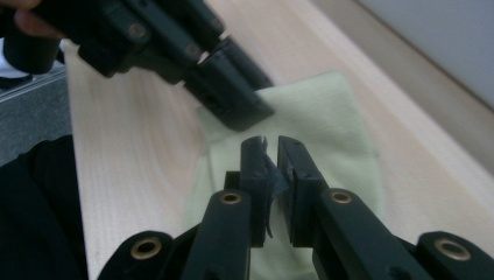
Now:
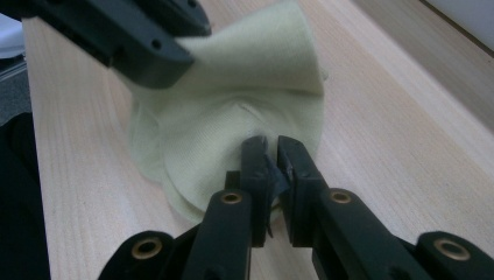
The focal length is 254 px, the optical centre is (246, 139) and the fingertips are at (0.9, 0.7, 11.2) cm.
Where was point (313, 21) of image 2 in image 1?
[350, 83]
